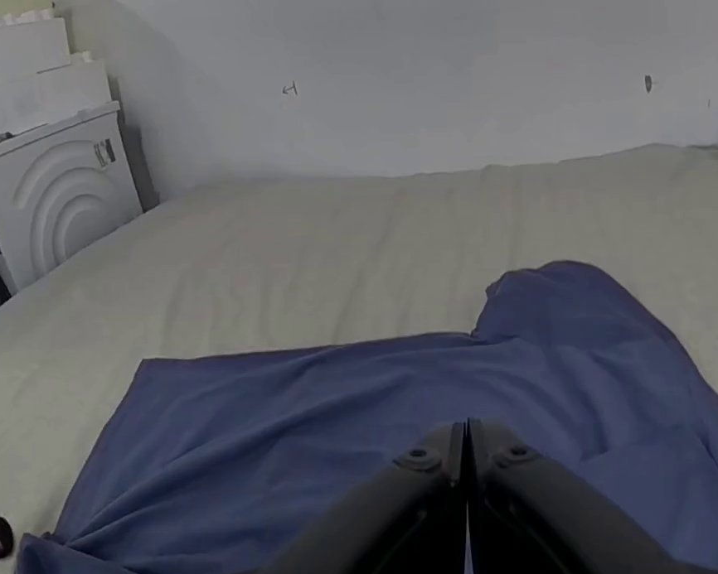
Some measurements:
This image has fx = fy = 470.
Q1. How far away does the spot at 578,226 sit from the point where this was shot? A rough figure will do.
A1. Approximately 70 centimeters

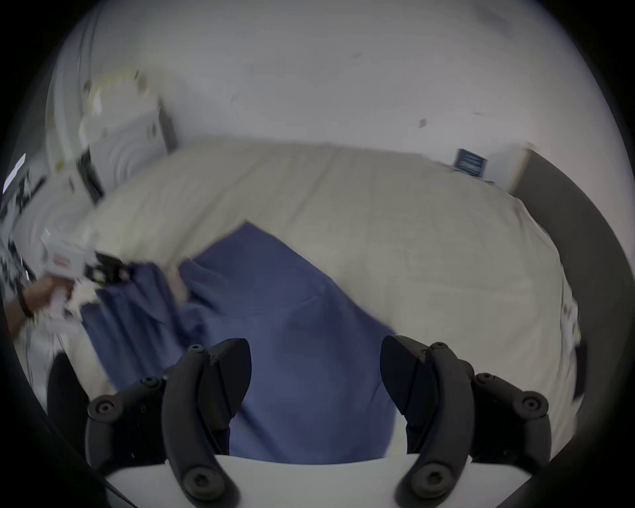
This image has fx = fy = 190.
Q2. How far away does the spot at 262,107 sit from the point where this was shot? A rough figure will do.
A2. Approximately 79 centimeters

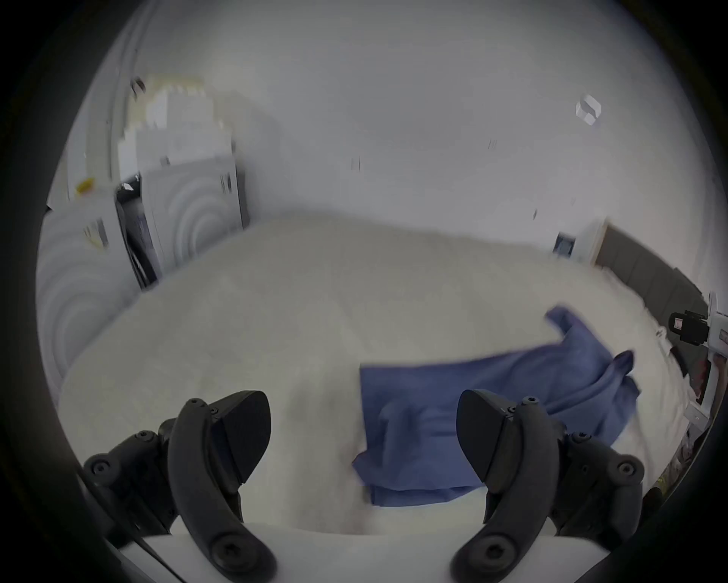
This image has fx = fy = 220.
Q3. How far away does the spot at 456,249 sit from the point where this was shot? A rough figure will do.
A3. Approximately 80 centimeters

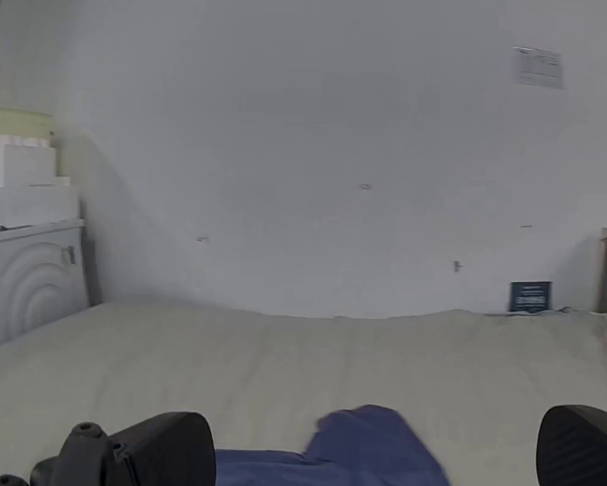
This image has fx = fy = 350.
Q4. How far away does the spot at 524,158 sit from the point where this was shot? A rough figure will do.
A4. Approximately 108 centimeters

